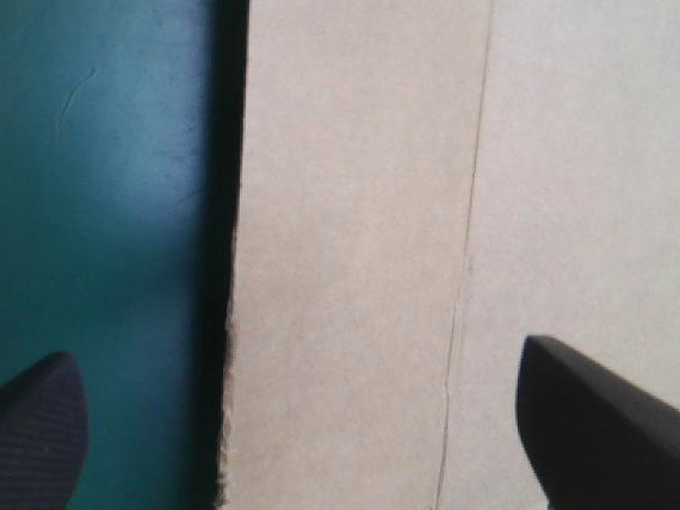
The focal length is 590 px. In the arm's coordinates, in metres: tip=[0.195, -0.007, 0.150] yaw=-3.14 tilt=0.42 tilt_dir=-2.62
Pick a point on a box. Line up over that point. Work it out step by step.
Box: pixel (394, 215)
Where the gripper would land: (211, 295)
Offset right in the picture ≈ 0.066 m
Offset up in the picture ≈ 0.022 m
Picture right, in the arm's axes = (cos(yaw), sin(yaw)) = (cos(-3.14), sin(-3.14)) = (-1.000, -0.002)
Picture up, in the arm's axes = (-sin(yaw), cos(yaw)) = (0.002, -1.000)
Move = offset right * picture right + offset up * picture up = 0.066 * (-1.000, -0.002) + 0.022 * (0.002, -1.000) = (-0.066, -0.022) m
New position = tip + move = (0.195, -0.007) + (-0.066, -0.022) = (0.129, -0.029) m
Distance to move = sqrt((-0.066)^2 + (-0.022)^2) = 0.070 m
Lined up already (within 0.02 m)? 0.070 >= 0.02, so no
